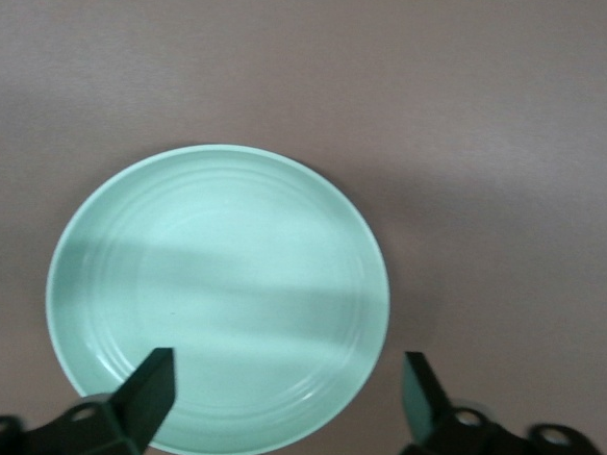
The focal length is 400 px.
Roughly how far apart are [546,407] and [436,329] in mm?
117

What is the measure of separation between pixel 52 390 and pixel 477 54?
353mm

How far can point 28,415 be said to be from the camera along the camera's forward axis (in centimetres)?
27.5

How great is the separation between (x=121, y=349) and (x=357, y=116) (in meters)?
0.211

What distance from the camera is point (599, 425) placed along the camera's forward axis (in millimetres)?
315

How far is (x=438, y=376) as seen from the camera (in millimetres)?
294

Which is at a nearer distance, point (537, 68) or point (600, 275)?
point (537, 68)

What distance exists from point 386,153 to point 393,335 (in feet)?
0.417

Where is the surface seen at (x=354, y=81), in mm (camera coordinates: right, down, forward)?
(31, -89, 245)

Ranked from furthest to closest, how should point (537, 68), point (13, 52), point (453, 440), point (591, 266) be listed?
point (591, 266) > point (537, 68) > point (13, 52) > point (453, 440)

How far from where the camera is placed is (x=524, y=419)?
1.011ft

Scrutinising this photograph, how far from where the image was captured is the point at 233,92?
241 millimetres

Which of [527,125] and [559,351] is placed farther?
[559,351]

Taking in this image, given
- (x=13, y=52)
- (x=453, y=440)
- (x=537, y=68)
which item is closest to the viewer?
(x=453, y=440)

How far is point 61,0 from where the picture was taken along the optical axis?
224 mm

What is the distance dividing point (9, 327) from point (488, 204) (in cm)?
32.3

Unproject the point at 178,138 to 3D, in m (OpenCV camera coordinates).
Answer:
(-0.075, -0.053, 0.245)

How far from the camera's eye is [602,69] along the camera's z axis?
0.835 feet

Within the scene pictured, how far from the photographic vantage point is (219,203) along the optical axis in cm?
24.9

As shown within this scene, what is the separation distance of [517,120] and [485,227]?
0.073m

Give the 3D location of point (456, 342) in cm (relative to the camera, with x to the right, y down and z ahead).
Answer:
(11.1, 8.3, 28.9)

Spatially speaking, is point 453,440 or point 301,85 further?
point 301,85

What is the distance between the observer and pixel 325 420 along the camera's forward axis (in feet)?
0.856
